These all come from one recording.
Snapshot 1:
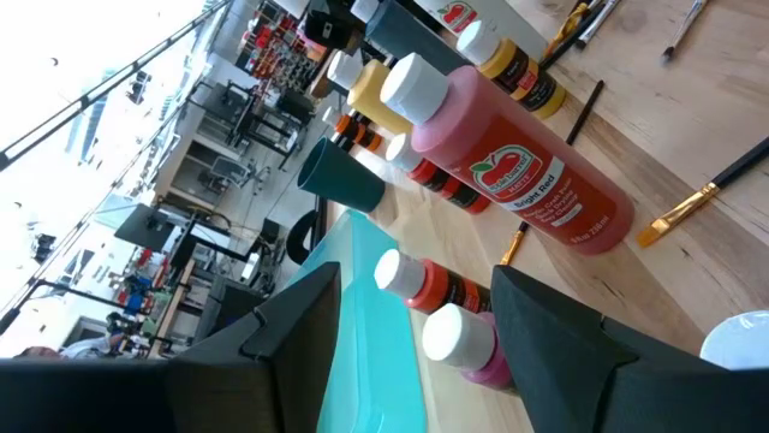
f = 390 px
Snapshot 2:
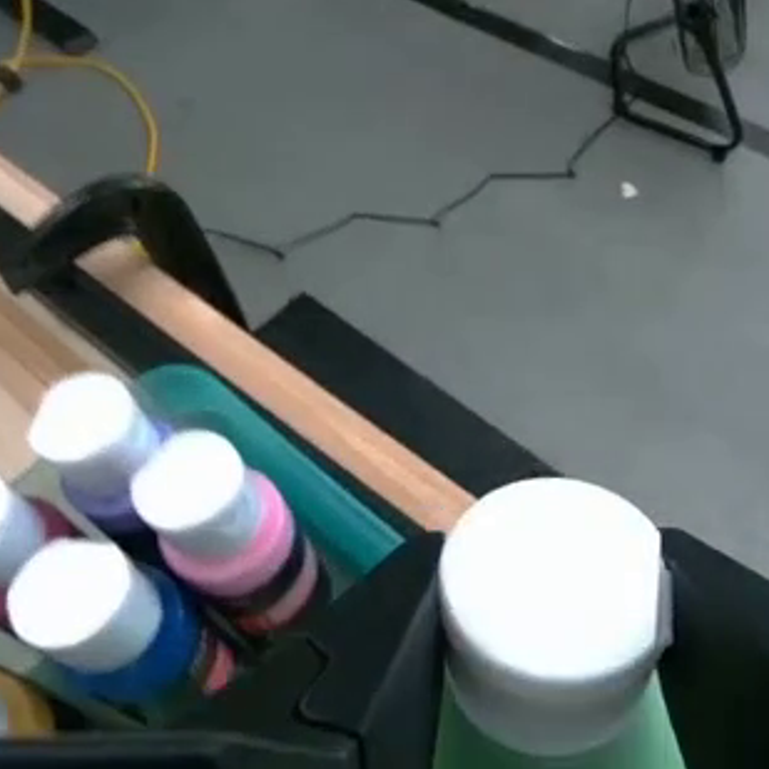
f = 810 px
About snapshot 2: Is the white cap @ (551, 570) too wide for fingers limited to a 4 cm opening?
No
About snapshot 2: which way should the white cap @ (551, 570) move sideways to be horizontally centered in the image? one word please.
Left
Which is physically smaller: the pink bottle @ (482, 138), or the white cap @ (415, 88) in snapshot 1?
The white cap
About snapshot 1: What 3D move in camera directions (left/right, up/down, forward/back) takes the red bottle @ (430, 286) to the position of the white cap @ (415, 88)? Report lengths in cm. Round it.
1 cm left / 10 cm up / 7 cm back
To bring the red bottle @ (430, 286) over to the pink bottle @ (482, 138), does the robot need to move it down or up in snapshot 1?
Up
